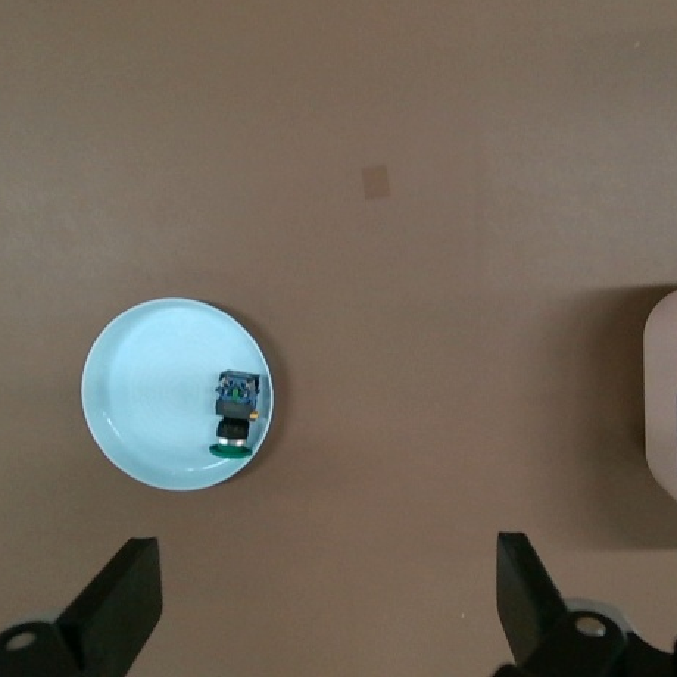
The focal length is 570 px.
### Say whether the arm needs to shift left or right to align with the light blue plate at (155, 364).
Left!

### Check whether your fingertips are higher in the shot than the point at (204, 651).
Yes.

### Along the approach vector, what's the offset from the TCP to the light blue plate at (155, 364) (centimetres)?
Close to 38.8 centimetres.

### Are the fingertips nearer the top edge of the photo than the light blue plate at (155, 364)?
No.

